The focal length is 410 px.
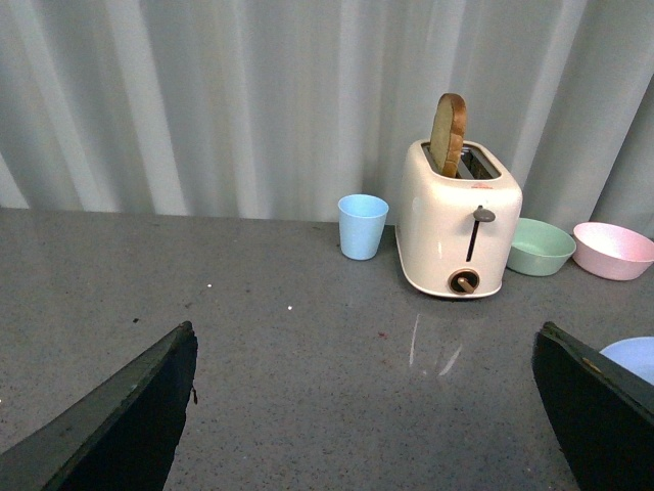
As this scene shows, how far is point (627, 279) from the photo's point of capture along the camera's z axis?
24.40 inches

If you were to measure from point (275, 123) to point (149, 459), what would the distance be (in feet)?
2.103

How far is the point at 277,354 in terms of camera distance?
0.469 m

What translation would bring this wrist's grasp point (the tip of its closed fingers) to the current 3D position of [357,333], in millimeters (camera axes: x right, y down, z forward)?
(29, 80, 401)

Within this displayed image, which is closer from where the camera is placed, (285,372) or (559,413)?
(559,413)

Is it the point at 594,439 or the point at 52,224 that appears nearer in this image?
the point at 594,439

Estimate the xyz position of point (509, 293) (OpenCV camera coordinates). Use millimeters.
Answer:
(263, 60, 584)

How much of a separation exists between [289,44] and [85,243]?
45.9 centimetres

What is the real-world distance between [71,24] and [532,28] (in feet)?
2.209

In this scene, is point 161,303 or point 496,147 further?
point 496,147

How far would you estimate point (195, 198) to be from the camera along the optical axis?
0.749 metres

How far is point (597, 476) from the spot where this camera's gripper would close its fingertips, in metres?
0.055

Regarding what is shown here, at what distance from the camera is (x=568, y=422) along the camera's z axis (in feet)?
0.282

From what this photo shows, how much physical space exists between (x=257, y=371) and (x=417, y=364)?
0.591ft

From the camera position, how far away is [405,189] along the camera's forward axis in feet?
2.006

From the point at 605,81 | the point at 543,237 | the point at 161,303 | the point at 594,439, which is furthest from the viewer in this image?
the point at 543,237

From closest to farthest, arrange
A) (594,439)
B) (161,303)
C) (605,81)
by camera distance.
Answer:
(594,439), (161,303), (605,81)

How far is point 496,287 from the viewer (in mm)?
554

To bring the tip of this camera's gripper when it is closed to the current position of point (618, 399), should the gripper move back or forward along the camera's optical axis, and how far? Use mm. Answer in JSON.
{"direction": "back", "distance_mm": 29}

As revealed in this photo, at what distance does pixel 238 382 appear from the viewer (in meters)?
0.434

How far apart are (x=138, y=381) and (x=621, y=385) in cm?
9.0

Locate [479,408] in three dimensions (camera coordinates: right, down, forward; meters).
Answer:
(0.156, 0.160, 0.413)

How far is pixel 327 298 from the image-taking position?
0.562 metres

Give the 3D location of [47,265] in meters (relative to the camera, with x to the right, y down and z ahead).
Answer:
(-0.424, 0.021, 0.614)

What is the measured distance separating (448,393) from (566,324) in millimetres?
217

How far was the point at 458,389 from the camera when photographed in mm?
433

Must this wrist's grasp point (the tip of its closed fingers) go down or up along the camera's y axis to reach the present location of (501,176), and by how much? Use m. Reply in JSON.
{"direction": "up", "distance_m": 0.117}
